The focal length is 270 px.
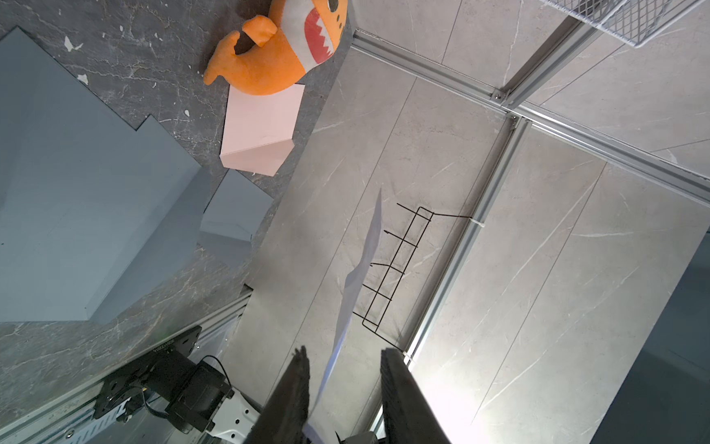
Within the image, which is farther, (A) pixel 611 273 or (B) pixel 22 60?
(A) pixel 611 273

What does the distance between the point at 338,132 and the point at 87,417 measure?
727 mm

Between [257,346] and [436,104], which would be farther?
[257,346]

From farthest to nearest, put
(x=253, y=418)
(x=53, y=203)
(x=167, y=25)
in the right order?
(x=253, y=418) → (x=167, y=25) → (x=53, y=203)

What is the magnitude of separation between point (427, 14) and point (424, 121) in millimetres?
239

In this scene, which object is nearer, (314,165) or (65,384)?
(65,384)

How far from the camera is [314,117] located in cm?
67.1

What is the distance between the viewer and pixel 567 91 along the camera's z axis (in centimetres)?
57.9

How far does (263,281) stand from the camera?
0.819m

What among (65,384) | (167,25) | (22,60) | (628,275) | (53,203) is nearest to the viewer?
(22,60)

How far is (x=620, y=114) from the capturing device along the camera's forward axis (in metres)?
0.571

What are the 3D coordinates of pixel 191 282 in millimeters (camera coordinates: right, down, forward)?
(-302, 104, 497)

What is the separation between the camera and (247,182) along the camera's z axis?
51.5 centimetres

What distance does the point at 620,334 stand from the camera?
2.250 ft

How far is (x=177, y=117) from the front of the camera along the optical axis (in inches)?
12.20

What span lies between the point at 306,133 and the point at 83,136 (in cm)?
47.9

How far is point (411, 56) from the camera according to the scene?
0.715 m

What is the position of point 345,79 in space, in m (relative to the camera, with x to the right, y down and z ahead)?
(-0.028, -0.382, 0.771)

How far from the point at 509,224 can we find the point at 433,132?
29.7cm

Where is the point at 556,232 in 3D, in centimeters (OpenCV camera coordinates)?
(50.3, 2.4, 70.3)

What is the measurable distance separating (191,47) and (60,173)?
0.561ft

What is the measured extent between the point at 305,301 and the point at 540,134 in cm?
75.2

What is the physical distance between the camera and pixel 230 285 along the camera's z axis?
0.657 m
